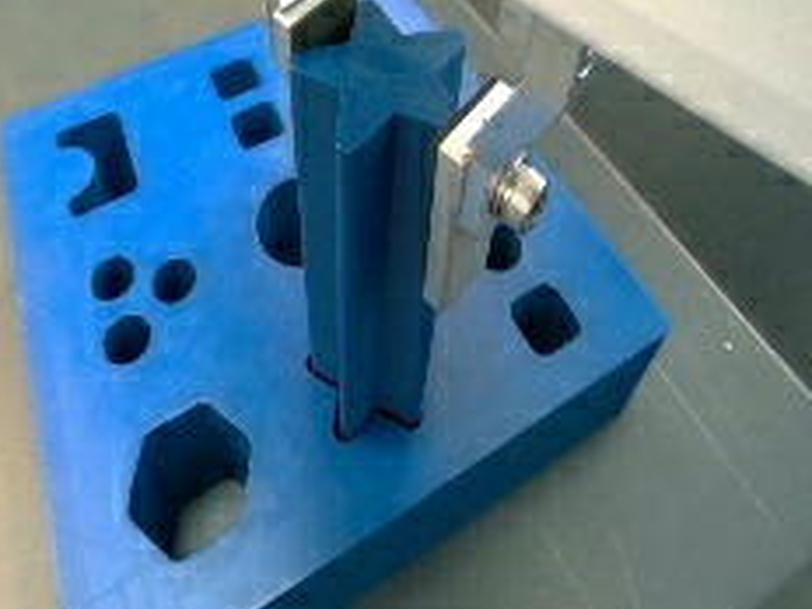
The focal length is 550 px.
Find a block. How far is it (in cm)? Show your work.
Pixel: (155, 208)
Edge pixels: (73, 96), (402, 562)
Size in the image = sqrt((402 - 73)^2 + (562 - 96)^2) = 570 px
Physical size ≈ 24.0 cm
Distance = focal length * physical size / size in the image = 550 * 24.0 / 570 = 23.2 cm
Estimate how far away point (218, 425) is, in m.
0.21
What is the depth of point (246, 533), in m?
0.18
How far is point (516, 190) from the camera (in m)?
0.10
